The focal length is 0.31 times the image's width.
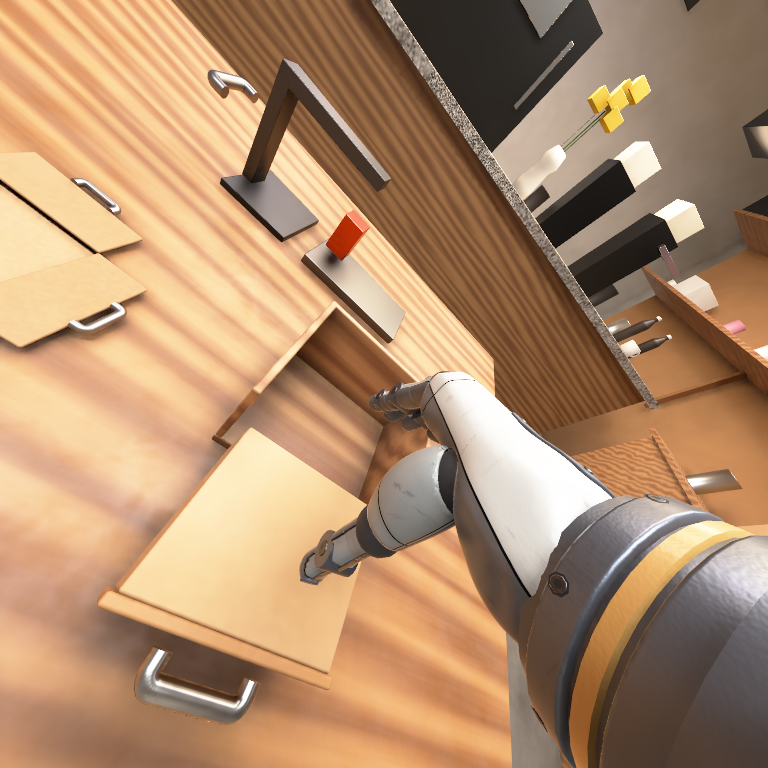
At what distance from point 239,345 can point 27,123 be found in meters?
0.304

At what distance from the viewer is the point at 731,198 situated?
124.76 inches

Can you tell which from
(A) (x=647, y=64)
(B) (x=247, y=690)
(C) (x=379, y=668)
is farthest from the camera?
(A) (x=647, y=64)

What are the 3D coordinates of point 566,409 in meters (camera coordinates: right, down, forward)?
(1.490, 0.208, 2.221)

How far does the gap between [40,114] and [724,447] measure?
3.420 meters

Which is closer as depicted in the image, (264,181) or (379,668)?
(379,668)

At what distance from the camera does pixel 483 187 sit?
144.4 centimetres

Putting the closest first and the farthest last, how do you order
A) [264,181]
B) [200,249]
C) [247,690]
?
[247,690] → [200,249] → [264,181]

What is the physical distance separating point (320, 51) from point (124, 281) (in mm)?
1773

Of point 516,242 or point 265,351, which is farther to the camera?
point 516,242

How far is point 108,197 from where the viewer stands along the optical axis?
0.295 meters

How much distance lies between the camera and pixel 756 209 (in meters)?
2.527

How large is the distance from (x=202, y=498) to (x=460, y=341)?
748 millimetres

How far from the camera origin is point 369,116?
1.380 metres

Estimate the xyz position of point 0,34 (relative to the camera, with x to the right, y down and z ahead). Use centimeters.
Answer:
(-43.5, -39.6, 30.8)

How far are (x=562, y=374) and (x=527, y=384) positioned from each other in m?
0.245

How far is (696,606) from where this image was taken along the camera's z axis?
1.58 inches

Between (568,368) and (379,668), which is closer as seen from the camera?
(379,668)

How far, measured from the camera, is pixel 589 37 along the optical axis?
3.753 ft

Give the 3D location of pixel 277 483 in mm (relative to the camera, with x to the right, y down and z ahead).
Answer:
(-85, 80, 218)

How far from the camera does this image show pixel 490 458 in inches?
3.20

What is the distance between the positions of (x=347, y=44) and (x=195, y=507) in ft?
6.389

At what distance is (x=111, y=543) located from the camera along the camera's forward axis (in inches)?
7.84
